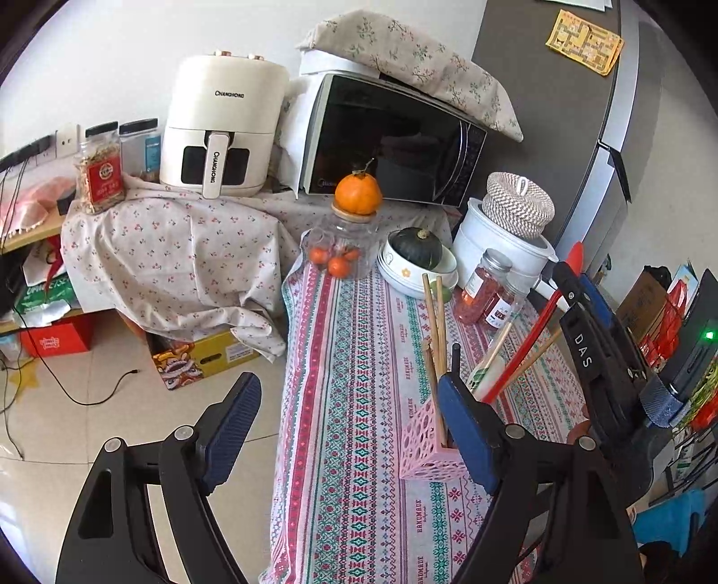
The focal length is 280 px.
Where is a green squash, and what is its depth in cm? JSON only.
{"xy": [415, 244], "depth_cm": 49.8}
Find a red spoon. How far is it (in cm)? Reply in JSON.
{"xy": [574, 260], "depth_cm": 18.2}
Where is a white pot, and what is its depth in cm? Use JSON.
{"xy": [479, 234], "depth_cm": 51.3}
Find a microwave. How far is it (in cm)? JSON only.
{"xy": [420, 147], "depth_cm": 53.3}
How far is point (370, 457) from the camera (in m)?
0.281
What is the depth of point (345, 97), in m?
0.390
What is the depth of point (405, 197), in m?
0.622
